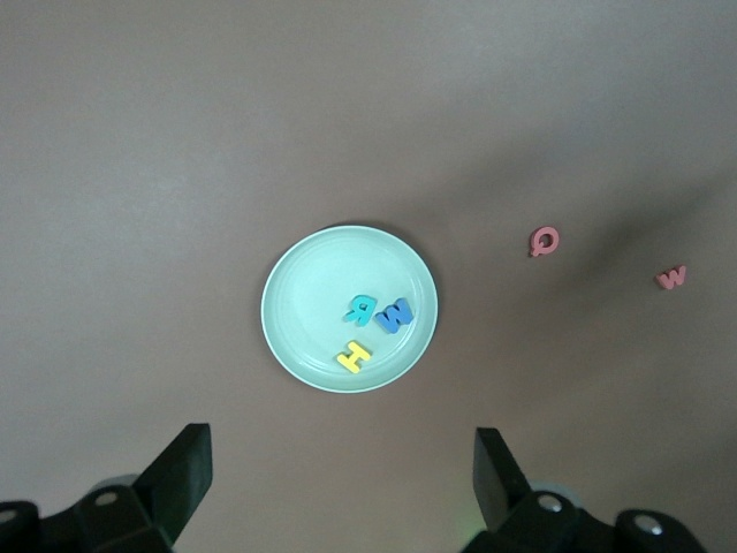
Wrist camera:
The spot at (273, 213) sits 0.490 metres from the camera.
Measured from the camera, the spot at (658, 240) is 0.559 metres away.
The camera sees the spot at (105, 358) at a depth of 0.507 metres.
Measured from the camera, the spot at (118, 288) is 0.489 metres away.
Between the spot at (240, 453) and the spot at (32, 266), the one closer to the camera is the spot at (32, 266).
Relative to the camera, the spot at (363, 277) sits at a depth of 0.517 metres.
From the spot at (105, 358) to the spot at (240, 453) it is 0.196 metres.
